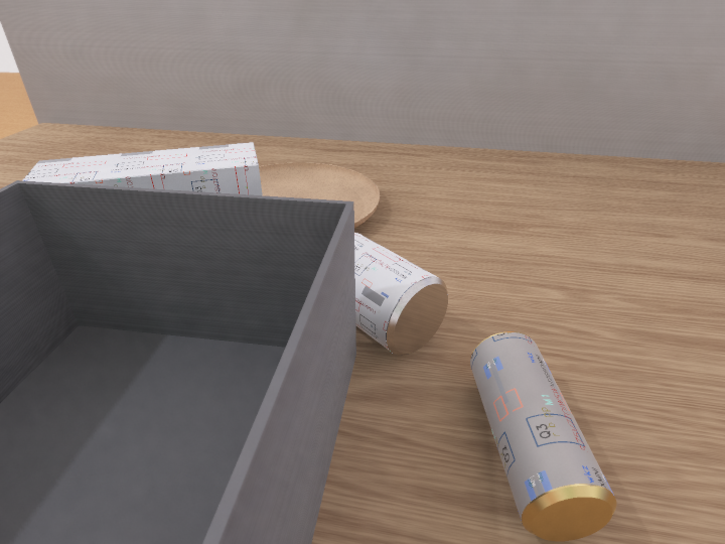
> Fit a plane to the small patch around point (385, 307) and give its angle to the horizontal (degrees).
57 deg
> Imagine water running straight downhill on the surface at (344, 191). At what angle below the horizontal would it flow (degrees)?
1 deg
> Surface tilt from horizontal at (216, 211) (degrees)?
90 deg
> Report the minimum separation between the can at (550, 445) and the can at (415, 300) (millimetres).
49 millimetres
